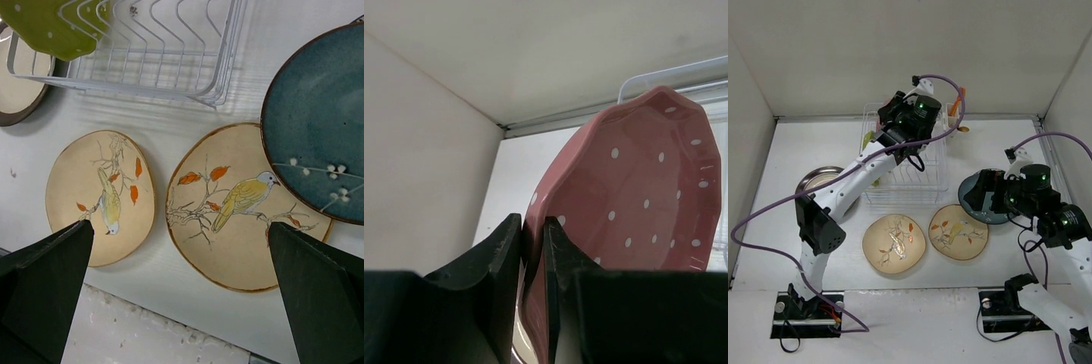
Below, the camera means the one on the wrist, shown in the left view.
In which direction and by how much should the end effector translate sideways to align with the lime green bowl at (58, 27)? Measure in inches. About 6.6 inches to the left, I think.
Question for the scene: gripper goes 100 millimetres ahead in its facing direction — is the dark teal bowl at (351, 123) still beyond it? Yes
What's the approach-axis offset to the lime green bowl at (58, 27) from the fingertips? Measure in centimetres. 34.9 centimetres or so.
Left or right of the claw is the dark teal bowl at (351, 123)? That's right.
